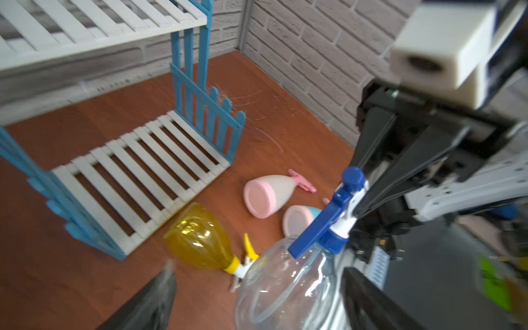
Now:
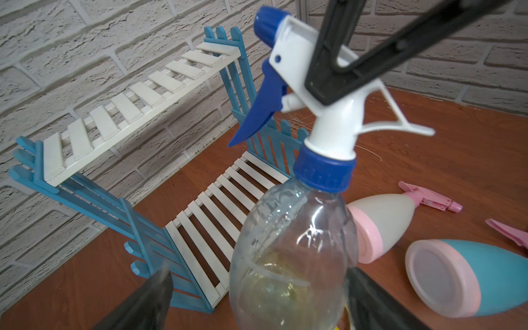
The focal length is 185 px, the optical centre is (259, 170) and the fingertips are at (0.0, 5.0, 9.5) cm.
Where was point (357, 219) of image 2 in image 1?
[264, 188]
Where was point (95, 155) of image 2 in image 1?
[19, 61]
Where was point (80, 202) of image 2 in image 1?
out of view
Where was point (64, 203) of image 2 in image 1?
out of view
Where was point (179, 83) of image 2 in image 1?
[142, 22]
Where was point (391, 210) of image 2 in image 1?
[283, 186]
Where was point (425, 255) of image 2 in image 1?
[295, 213]
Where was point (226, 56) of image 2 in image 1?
[193, 18]
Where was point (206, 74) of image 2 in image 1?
[172, 27]
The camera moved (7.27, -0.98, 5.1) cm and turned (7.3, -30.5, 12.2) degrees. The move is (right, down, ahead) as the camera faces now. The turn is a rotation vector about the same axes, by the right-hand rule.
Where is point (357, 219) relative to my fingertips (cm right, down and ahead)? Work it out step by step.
Match in image 1: (264, 188)
Lens distortion: small
Corrected for the turn = (264, 188) rotated by (-7.3, 30.5, -12.2) degrees = (383, 204)
Parallax in x = 383 − 357 = 26 px
Pixels from centre = 383 − 259 = 124 px
Depth = (focal length × move right − pixels from centre × move ahead) ÷ parallax = (185 × 7.27 − 124 × 5.1) ÷ 26 = (1344.95 − 632.4) ÷ 26 = 712.55 ÷ 26 = 27.4 cm
Right of the camera ≈ 14.4 cm
Down from the camera ≈ 6.8 cm
Offset = (right, down, depth) − fingertips = (14.4, 6.8, 27.4) − (0.0, 5.0, 9.5) = (14.4, 1.8, 17.9) cm
Between the fingers? no
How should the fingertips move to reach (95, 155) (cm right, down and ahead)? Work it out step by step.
Match in image 1: (19, 61)
Lens distortion: small
Corrected for the turn = (19, 61) rotated by (-7.3, 30.5, -12.2) degrees = (181, 146)
Parallax in x = 181 − 95 = 86 px
Pixels from centre = 181 − 259 = -78 px
Depth = (focal length × move right − pixels from centre × move ahead) ÷ parallax = (185 × 7.27 − (-78) × 5.1) ÷ 86 = (1344.95 − (-397.8)) ÷ 86 = 1742.75 ÷ 86 = 20.3 cm
Right of the camera = (x − centre x) × depth ÷ focal length = (95 − 259) × 20.3 ÷ 185 = -18.0 cm
Down from the camera = (y − centre y) × depth ÷ focal length = (155 − 170) × 20.3 ÷ 185 = -1.6 cm
Offset = (right, down, depth) − fingertips = (-18.0, -1.6, 20.3) − (0.0, 5.0, 9.5) = (-18.0, -6.6, 10.8) cm
Between the fingers? no
